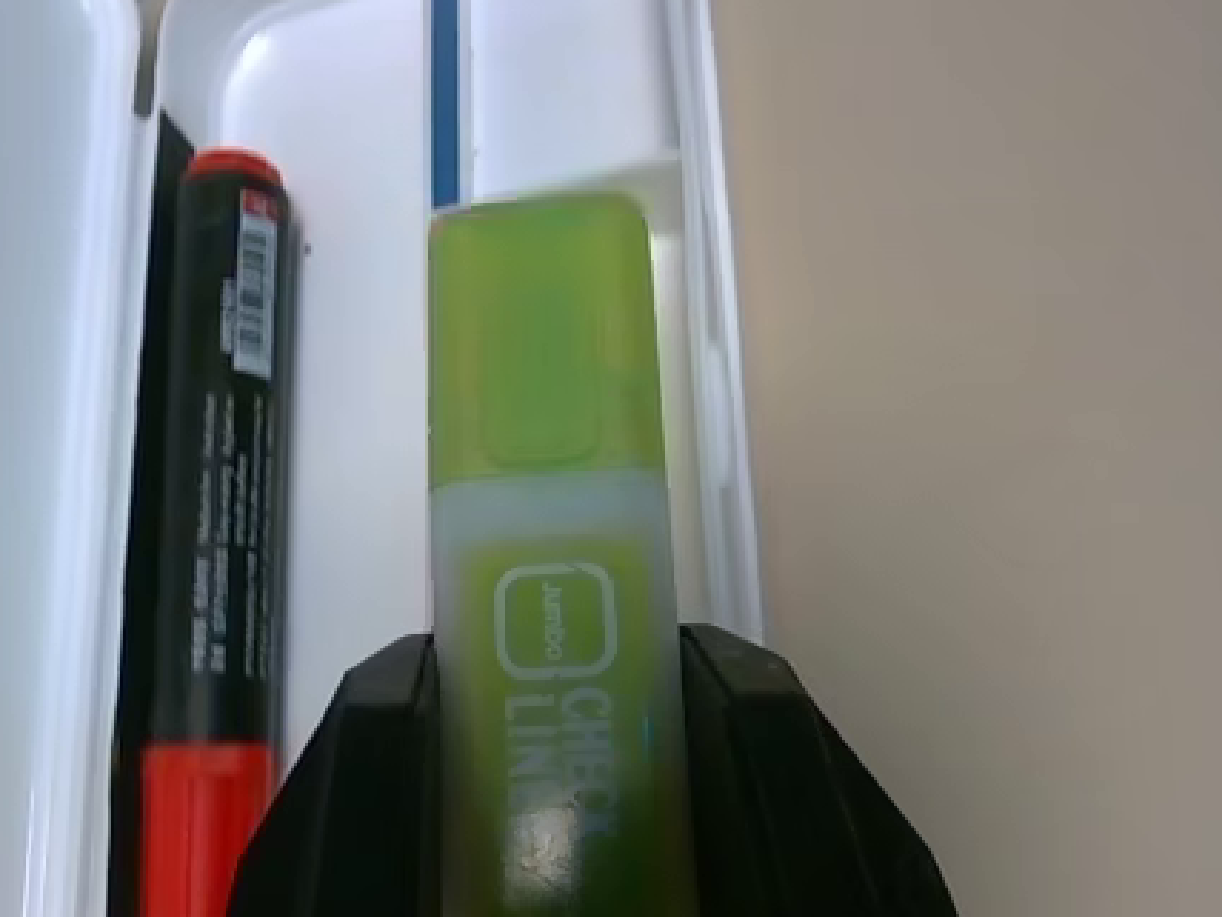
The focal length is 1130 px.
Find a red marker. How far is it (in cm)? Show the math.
Position in the image: (206, 761)
Edge pixels: (163, 568), (280, 575)
Size in the image = √((280 - 163)² + (575 - 568)²) = 117 px
Physical size ≈ 1.6 cm
Distance from the camera = focal length × physical size / size in the image = 1130 × 1.6 / 117 = 15.5 cm
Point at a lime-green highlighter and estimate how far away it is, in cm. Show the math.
Position in the image: (563, 755)
Edge pixels: (437, 659), (674, 653)
Size in the image = √((674 - 437)² + (659 - 653)²) = 237 px
Physical size ≈ 2.3 cm
Distance from the camera = focal length × physical size / size in the image = 1130 × 2.3 / 237 = 11.0 cm
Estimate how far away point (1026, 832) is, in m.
0.139
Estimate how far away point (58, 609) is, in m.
0.160
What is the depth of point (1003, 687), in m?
0.144
